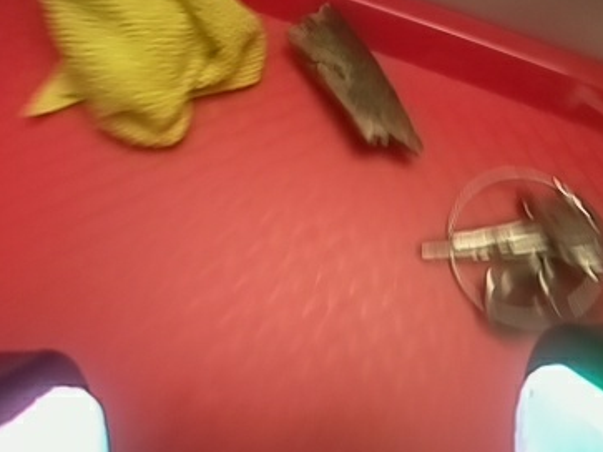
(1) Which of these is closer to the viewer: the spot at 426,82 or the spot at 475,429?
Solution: Looking at the spot at 426,82 and the spot at 475,429, the camera sits closer to the spot at 475,429.
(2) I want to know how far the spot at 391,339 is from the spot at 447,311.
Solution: The segment joining the spot at 391,339 and the spot at 447,311 has a length of 22mm.
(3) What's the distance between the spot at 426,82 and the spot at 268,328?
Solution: distance from the spot at 426,82 to the spot at 268,328 is roughly 112mm
